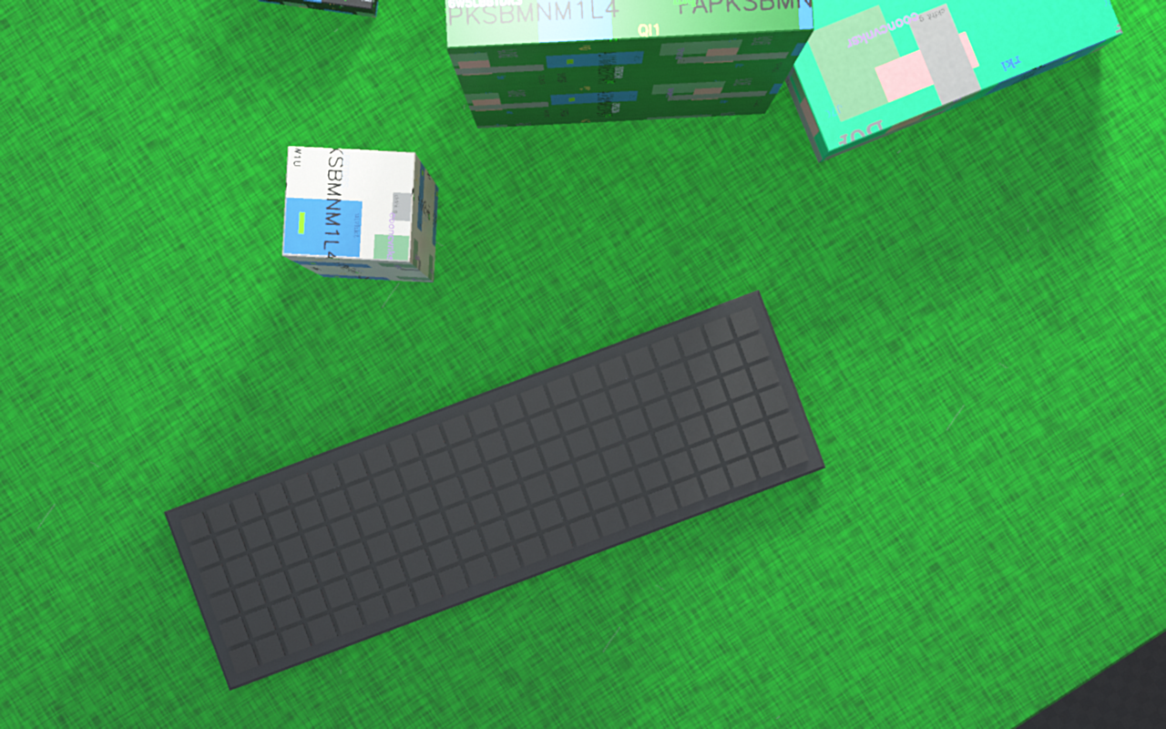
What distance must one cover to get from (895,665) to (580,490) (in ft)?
0.814

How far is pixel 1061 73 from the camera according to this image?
4.651 feet

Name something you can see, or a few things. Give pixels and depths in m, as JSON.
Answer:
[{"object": "keyboard", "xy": [494, 489], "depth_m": 1.398}]

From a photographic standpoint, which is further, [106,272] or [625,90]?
[106,272]

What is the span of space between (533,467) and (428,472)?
7.2 centimetres

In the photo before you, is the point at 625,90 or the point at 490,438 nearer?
the point at 625,90

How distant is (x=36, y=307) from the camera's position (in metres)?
1.415

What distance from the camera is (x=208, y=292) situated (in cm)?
141.5

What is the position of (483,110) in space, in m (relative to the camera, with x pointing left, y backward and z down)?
(0.065, -1.337, -0.165)

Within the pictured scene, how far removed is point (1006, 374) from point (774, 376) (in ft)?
0.531

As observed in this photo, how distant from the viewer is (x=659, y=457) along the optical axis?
1.398 meters

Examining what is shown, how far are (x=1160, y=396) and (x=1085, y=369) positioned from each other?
5.5cm

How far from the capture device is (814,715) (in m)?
1.407

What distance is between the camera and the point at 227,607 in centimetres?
139.3

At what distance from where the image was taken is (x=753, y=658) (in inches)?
55.44

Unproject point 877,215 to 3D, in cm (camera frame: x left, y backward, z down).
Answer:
(-20.3, -141.5, -10.3)

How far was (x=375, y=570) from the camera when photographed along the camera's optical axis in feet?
4.582
